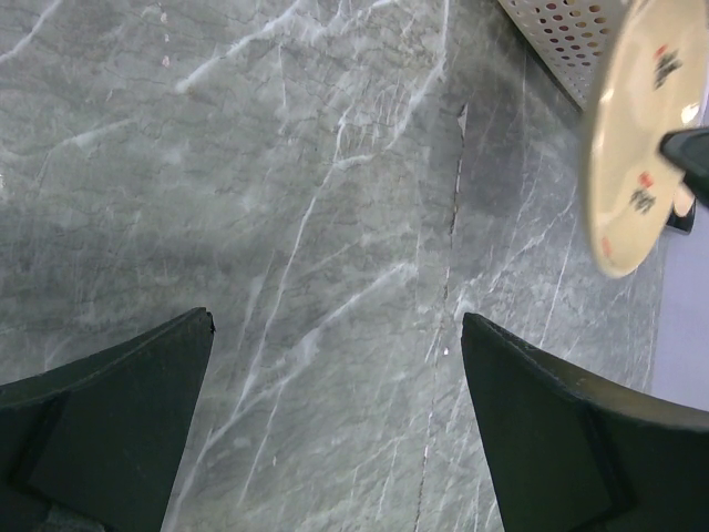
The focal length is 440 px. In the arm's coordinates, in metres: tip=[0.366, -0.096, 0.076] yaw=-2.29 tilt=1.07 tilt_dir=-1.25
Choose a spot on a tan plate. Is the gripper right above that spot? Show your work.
Tan plate: pixel (650, 78)
Where the gripper would land: (243, 304)
Offset right in the picture: about 0.188 m
Offset up in the picture: about 0.124 m
Picture right, in the arm's axes = (cos(yaw), sin(yaw)) = (cos(-2.29), sin(-2.29)) = (-0.659, -0.752)
Picture up, in the arm's axes = (-sin(yaw), cos(yaw)) = (0.752, -0.659)
Move = offset right * picture right + offset up * picture up = 0.188 * (-0.659, -0.752) + 0.124 * (0.752, -0.659) = (-0.031, -0.223) m
Goal = tip + move = (0.366, -0.096) + (-0.031, -0.223) = (0.335, -0.319) m
Length of the move = sqrt((-0.031)^2 + (-0.223)^2) = 0.225 m
Lined up (within 0.02 m)? 0.225 >= 0.02, so no
